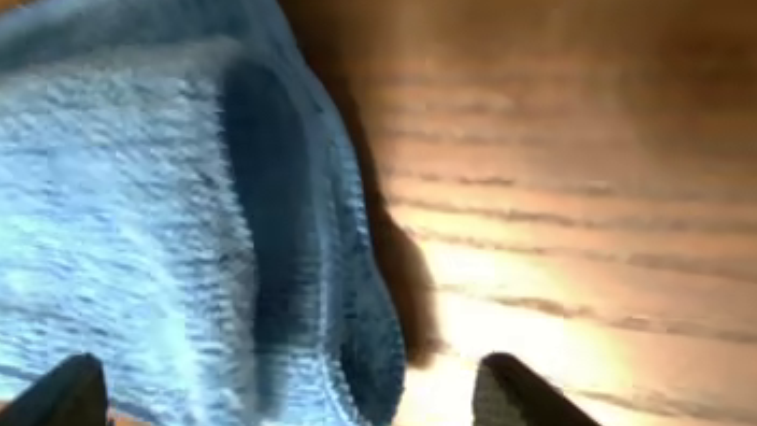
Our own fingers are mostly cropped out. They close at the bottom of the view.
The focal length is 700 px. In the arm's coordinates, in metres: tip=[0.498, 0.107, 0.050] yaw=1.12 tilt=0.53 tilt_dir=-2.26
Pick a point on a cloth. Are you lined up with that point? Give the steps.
Cloth: pixel (65, 194)
Where the gripper would land: (423, 247)
Gap right in the image: about -0.076 m
Gap up in the image: about 0.005 m
Image right, in the arm's axes = (cos(yaw), sin(yaw)) = (cos(1.12), sin(1.12)) = (0.436, 0.900)
Image up, in the arm's axes = (-sin(yaw), cos(yaw)) = (-0.900, 0.436)
Move = gap right * image right + gap up * image up = -0.076 * (0.436, 0.900) + 0.005 * (-0.900, 0.436) = (-0.038, -0.066) m
Target = tip + move = (0.498, 0.107) + (-0.038, -0.066) = (0.460, 0.041) m
Length of the move = sqrt((-0.038)^2 + (-0.066)^2) = 0.076 m
Lined up (within 0.02 m)? 0.076 >= 0.02, so no
